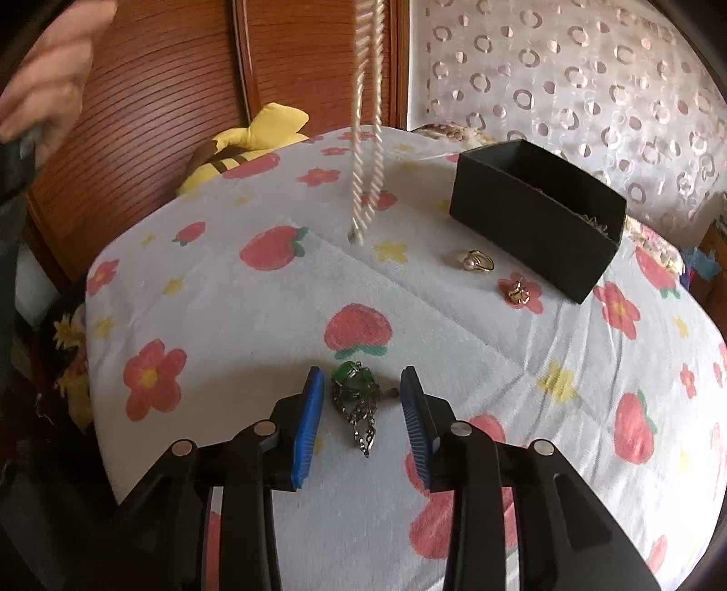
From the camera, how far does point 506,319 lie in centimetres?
15.0

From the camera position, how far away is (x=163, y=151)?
0.530 m

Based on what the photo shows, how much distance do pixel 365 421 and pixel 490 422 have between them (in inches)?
2.32

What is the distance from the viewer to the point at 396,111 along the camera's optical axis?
1076 mm

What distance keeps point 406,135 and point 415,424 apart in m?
0.408

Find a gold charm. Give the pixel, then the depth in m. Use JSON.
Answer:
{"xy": [517, 292], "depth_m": 0.159}

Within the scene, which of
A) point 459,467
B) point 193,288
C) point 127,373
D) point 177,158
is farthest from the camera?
point 177,158

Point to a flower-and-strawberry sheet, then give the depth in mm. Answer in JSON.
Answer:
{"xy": [273, 318], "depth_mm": 155}

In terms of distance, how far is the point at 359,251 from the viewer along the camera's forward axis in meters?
0.189

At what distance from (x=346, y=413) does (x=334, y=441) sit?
0.014 meters

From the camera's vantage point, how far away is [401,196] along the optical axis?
0.774 feet

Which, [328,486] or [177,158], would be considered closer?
[328,486]

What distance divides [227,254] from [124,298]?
10.4 centimetres

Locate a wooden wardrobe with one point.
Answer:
(150, 118)

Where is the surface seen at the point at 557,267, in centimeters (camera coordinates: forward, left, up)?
(15.6, -13.3, 2.6)

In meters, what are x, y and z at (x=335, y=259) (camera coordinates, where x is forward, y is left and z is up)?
(0.184, 0.018, 0.031)

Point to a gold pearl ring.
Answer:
[477, 260]

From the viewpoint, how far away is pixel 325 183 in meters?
0.258

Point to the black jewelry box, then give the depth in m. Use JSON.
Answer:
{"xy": [535, 218], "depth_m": 0.151}

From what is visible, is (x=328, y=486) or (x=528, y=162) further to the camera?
(x=528, y=162)

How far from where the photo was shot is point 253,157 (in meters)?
0.556

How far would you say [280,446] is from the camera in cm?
7.0
